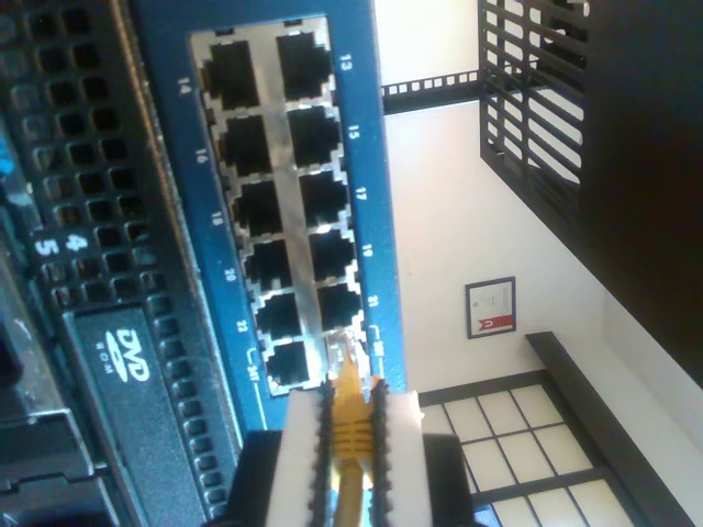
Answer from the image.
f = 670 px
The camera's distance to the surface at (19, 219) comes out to 0.12 meters.
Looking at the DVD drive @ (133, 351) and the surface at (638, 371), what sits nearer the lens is the DVD drive @ (133, 351).
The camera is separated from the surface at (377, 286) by 0.16 meters.
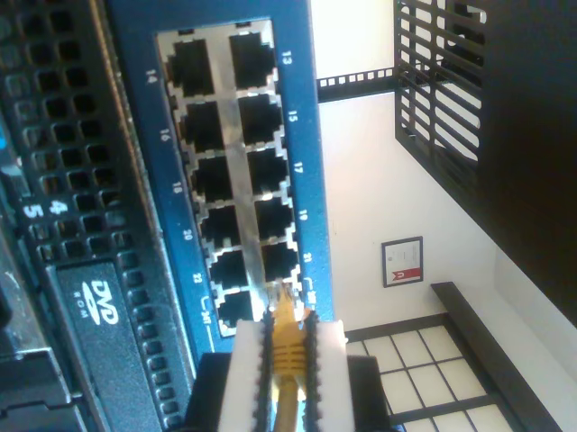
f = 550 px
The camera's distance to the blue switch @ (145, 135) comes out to 0.13 meters.
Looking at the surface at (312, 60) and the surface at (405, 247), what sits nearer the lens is the surface at (312, 60).
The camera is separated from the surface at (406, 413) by 3.54 meters.
